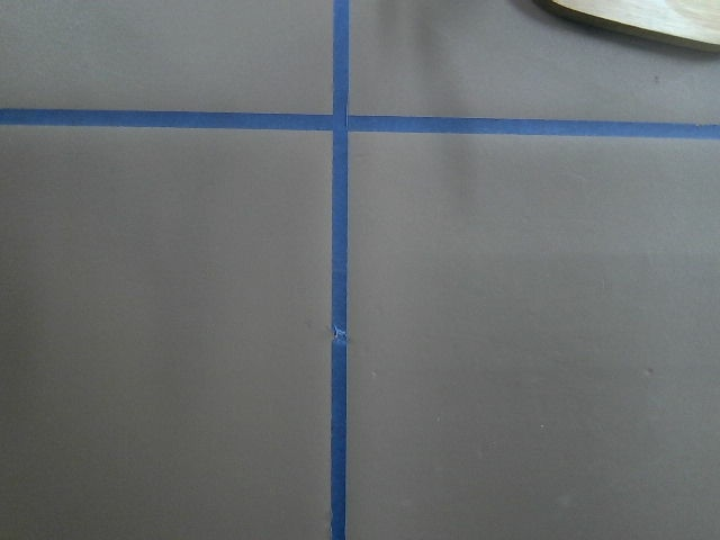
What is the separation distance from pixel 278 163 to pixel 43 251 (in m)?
0.153

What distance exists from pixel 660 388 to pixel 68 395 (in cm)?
38.2

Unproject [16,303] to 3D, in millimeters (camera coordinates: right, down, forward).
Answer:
(-211, 18, 320)

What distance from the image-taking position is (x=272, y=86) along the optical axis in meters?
0.324

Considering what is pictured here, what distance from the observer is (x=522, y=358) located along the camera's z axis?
1.117 ft

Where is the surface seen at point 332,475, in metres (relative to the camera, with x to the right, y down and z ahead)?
(-0.018, 0.130, 0.336)

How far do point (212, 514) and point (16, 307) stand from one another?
17.7 cm

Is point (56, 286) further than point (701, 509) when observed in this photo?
No

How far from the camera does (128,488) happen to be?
1.077 ft

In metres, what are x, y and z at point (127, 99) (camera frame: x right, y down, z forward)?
(-0.142, -0.106, 0.319)

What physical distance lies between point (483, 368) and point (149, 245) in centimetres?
22.5

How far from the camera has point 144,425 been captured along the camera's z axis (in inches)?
12.89

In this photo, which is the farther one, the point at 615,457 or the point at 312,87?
the point at 615,457

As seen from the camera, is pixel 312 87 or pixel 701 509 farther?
pixel 701 509

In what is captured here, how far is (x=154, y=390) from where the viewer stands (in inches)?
12.87

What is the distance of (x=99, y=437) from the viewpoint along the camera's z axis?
0.326 metres

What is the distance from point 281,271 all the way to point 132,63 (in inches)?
6.12

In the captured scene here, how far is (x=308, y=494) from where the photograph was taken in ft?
1.100

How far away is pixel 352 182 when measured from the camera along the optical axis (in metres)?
0.329

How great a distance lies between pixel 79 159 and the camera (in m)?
0.319

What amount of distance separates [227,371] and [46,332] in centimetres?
11.3
